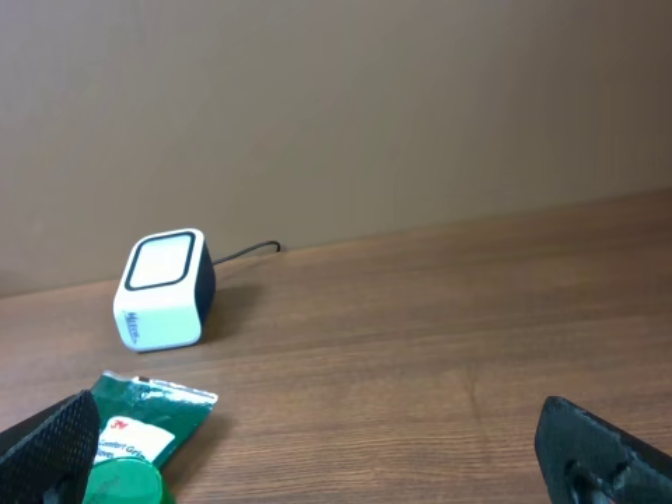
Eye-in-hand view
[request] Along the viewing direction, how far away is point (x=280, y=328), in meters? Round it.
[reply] 0.47 m
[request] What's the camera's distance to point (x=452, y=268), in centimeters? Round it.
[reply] 52 cm
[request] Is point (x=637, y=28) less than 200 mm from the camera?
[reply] nope
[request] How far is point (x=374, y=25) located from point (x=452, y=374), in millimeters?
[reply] 389 mm
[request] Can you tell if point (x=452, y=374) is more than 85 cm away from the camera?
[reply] nope
